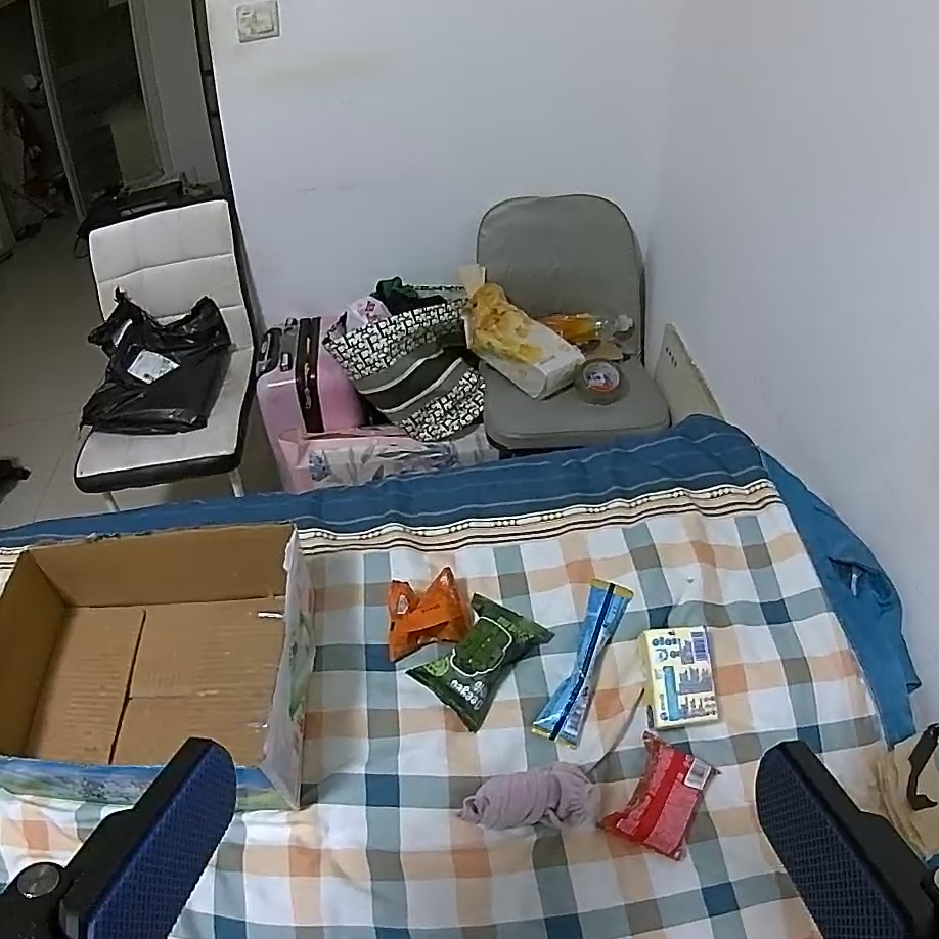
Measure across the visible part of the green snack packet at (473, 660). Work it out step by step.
Physical size ≈ 11.0 cm
Edges: (442, 701), (513, 612)
Size in the image = √((513 − 442)² + (701 − 612)²) = 114 px
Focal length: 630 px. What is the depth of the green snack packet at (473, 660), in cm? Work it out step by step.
Distance from the camera = focal length × physical size ÷ size in the image = 630 × 11.0 ÷ 114 = 60.8 cm
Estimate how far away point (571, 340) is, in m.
1.397
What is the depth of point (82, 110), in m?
2.768
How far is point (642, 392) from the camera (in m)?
1.369
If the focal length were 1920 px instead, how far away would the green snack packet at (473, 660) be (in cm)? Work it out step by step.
Distance from the camera = focal length × physical size ÷ size in the image = 1920 × 11.0 ÷ 114 = 185.3 cm
